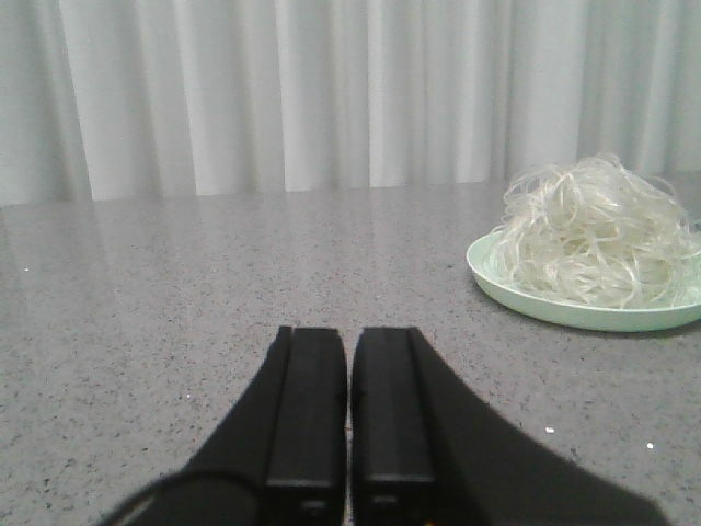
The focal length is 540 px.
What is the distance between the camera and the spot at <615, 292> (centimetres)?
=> Somewhere near 35.5 cm.
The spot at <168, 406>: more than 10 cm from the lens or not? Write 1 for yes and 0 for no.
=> 1
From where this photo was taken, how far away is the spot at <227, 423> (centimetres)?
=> It's roughly 8.1 cm from the lens.
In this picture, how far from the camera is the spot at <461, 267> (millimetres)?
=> About 468 mm.
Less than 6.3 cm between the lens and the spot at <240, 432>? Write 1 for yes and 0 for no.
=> 0
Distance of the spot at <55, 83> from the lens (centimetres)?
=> It's roughly 78.2 cm from the lens.
